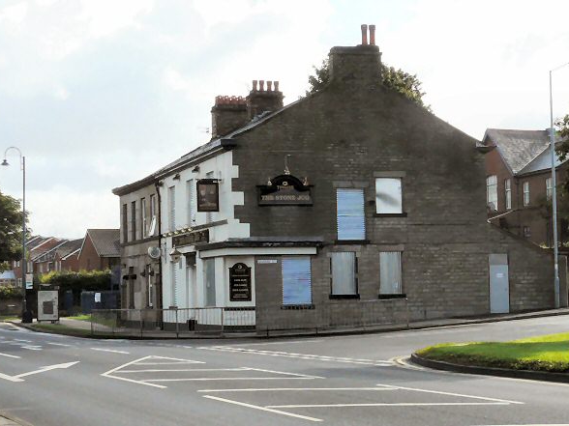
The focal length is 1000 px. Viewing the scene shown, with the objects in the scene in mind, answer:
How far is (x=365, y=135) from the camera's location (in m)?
41.6

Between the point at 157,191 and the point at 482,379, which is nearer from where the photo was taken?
the point at 482,379

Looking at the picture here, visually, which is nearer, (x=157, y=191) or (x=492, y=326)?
(x=492, y=326)

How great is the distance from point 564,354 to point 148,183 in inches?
1320

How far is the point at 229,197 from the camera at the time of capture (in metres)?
39.6

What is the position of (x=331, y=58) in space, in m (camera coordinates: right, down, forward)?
(1.94, -6.40, 41.47)

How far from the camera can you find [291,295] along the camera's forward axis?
130 ft

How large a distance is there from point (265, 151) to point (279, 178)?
1.27m

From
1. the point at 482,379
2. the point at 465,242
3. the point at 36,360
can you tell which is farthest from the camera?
the point at 465,242

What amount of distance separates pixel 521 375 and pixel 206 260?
24082 millimetres

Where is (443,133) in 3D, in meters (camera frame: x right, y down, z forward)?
(6.79, -3.38, 42.76)

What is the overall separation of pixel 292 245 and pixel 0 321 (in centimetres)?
3535

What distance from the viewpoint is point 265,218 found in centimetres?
3994

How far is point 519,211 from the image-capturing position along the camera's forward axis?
251 ft

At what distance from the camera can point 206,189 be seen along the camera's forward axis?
40.1 metres

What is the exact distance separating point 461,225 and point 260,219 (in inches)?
350

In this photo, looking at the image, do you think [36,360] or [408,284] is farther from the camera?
[408,284]

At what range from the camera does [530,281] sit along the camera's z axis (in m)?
43.4

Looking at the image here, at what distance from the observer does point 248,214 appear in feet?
130

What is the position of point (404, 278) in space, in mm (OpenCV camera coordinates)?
(4946, 2723, 41505)

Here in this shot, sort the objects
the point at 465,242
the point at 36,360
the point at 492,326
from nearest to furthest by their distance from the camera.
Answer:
1. the point at 36,360
2. the point at 492,326
3. the point at 465,242

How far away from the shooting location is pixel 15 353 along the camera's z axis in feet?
94.1

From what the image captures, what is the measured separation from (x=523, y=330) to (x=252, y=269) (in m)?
11.7
